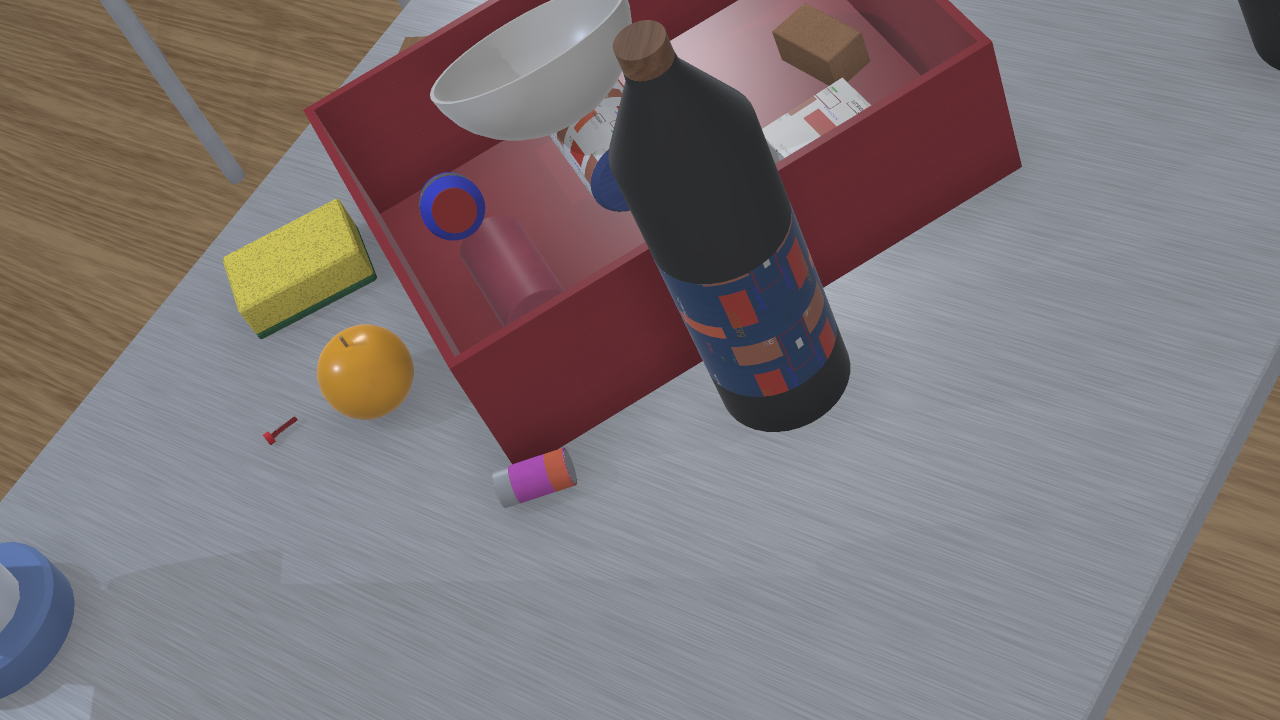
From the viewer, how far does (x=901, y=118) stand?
47.89 inches

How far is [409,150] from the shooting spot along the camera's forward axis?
1.440 meters

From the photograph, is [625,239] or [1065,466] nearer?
[1065,466]

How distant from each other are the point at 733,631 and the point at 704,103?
0.324 meters

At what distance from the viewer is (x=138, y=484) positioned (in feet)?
4.527

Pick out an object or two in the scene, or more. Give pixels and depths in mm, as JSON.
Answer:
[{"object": "box", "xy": [821, 45], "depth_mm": 1380}, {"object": "cylinder", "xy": [508, 268], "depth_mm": 1318}]

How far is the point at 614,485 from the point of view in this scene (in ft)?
4.082

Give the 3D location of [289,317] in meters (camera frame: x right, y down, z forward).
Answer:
(-0.262, -0.032, 1.426)

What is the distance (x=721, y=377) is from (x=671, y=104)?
22.7 cm

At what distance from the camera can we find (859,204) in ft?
4.104

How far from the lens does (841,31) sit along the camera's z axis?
138.2 centimetres

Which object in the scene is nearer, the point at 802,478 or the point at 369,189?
the point at 802,478

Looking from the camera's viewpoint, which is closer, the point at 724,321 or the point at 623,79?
the point at 724,321

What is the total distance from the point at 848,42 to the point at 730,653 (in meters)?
0.475

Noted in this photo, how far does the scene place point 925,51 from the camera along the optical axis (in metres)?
1.330

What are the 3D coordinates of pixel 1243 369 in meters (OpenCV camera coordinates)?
(0.363, 0.006, 1.148)

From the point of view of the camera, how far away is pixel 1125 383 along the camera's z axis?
1168mm

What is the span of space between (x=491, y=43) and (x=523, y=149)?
9.8cm
